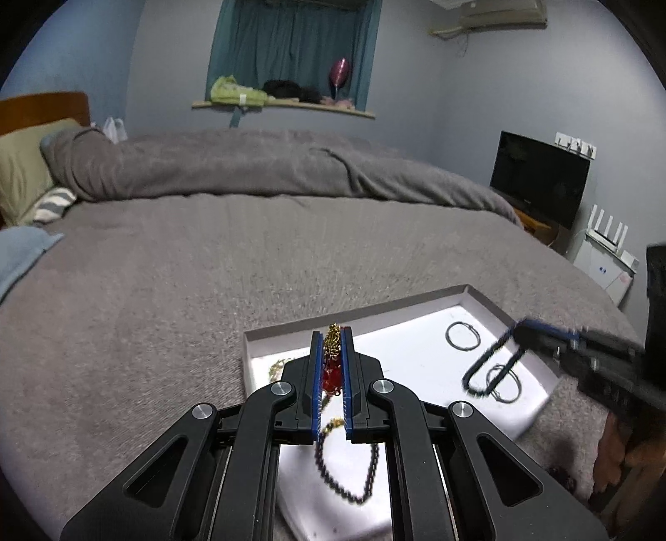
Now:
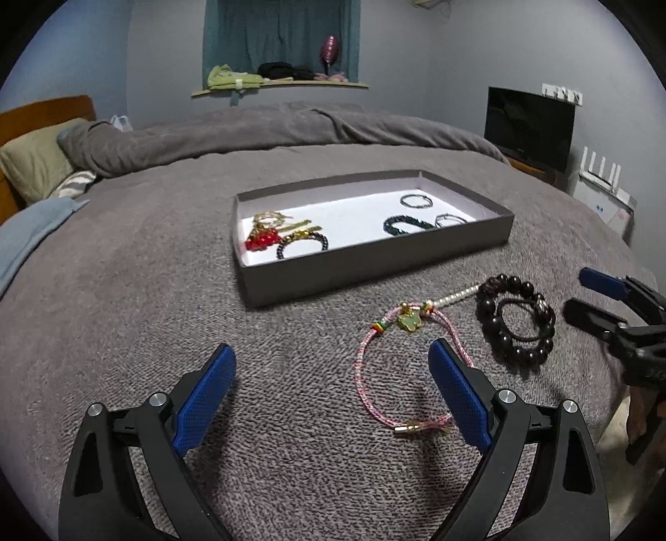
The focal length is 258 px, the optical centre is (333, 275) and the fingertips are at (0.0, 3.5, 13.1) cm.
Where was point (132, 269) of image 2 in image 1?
[116, 428]
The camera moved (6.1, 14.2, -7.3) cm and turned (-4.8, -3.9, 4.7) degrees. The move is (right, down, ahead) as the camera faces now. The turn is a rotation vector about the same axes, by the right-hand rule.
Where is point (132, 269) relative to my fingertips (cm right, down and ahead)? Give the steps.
Match in image 1: (116, 428)
Lens distortion: too large to triangulate
Depth by eye ≈ 22.3 cm
Right of the camera ≈ -22.5 cm
Down from the camera ≈ -0.7 cm
From the fingertips = (right, down, depth) - fingertips = (-22.5, -0.7, 22.3) - (0.0, 3.5, 13.1) = (-22.5, -4.2, 9.2) cm
Is that point where the fingertips would close? no
